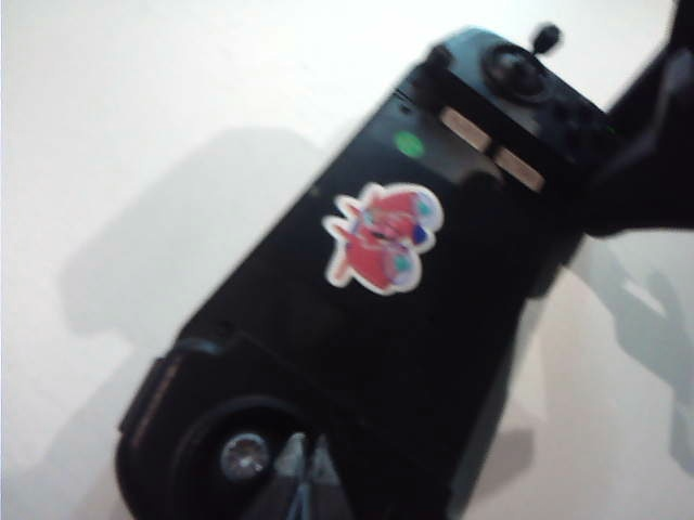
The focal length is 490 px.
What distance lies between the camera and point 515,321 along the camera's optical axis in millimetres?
150

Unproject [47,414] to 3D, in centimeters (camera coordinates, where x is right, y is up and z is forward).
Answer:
(-7.6, -3.8, 12.2)

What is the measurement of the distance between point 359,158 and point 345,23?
10.0cm

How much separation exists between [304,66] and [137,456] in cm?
16.2

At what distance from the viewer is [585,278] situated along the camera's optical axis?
0.707 feet

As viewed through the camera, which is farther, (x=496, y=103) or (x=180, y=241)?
(x=496, y=103)

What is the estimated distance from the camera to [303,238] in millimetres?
137

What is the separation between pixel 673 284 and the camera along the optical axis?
0.235m

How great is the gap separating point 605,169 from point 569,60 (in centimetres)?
13.7

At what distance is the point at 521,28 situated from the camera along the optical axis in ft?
0.904

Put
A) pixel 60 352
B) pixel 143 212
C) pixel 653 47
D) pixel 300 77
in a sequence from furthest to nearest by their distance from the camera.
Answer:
pixel 653 47 → pixel 300 77 → pixel 143 212 → pixel 60 352

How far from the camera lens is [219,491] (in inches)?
3.82

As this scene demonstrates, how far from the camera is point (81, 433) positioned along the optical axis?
0.125m

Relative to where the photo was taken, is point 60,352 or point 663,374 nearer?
point 60,352

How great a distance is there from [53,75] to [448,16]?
186 millimetres

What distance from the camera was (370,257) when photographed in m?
0.141

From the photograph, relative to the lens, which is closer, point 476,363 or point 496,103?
point 476,363

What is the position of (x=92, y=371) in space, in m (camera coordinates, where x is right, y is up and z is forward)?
(-0.069, -0.029, 0.130)

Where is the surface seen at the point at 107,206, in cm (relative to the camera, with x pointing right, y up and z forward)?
(-7.5, 1.7, 14.9)

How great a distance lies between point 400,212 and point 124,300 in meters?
0.084

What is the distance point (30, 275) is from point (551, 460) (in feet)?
0.570

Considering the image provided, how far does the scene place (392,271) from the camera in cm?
14.1

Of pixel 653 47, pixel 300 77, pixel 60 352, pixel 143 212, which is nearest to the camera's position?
pixel 60 352
